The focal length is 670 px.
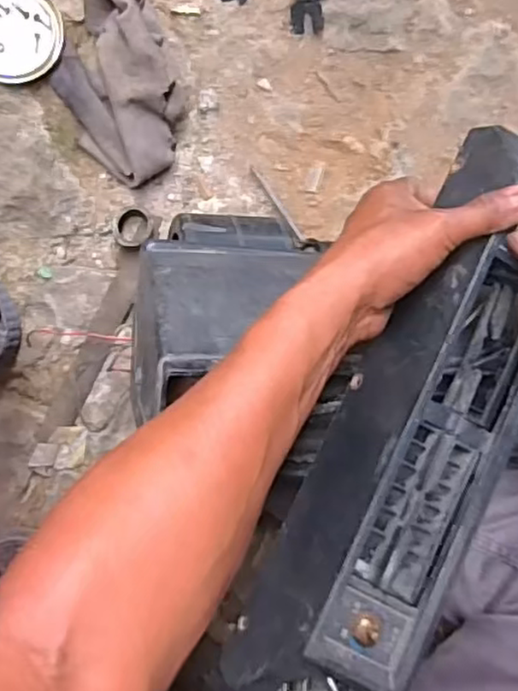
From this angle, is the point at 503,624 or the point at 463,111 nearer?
the point at 503,624

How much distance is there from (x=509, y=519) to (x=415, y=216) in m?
0.210

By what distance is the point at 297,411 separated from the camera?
1.249ft

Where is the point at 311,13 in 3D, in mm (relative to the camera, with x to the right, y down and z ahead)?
(58, -360, 692)

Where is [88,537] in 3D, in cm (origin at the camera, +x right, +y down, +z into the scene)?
(-7.5, 8.1, 30.3)

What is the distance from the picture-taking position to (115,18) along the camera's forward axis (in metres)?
0.611

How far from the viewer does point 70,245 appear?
684 millimetres

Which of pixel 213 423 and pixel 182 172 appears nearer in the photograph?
pixel 213 423

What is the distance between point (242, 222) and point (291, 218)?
14.3 cm

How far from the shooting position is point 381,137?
2.486 feet

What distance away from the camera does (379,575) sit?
41.4cm

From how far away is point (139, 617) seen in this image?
0.299m

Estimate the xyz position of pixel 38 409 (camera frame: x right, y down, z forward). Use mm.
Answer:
(-228, 64, 688)

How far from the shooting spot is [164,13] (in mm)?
657

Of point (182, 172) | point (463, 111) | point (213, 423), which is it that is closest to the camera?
point (213, 423)

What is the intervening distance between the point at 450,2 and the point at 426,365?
1.724 feet

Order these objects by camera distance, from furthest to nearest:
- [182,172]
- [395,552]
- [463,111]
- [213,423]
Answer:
[463,111]
[182,172]
[395,552]
[213,423]

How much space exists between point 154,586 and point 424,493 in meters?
0.178

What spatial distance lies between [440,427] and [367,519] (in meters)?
0.068

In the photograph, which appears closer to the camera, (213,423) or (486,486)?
(213,423)

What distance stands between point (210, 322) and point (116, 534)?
7.34 inches

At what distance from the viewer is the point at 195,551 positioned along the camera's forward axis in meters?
0.321

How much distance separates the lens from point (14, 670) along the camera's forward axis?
270 mm
